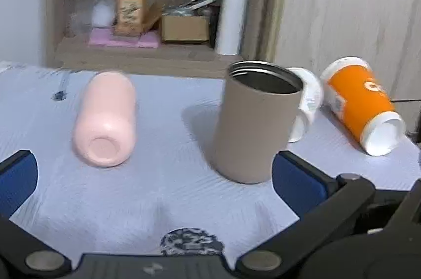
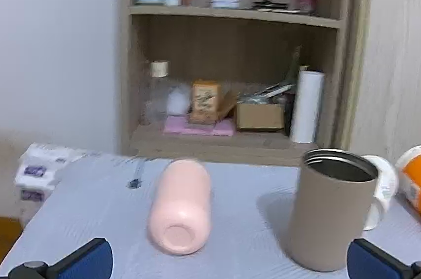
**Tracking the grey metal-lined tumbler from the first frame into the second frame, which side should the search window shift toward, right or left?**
right

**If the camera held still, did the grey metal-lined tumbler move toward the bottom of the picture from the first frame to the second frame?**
yes

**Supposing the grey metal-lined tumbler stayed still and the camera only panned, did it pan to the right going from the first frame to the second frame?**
no

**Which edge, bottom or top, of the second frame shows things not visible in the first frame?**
top

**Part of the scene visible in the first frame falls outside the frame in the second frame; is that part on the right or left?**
right

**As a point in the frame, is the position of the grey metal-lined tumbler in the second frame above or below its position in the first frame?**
below

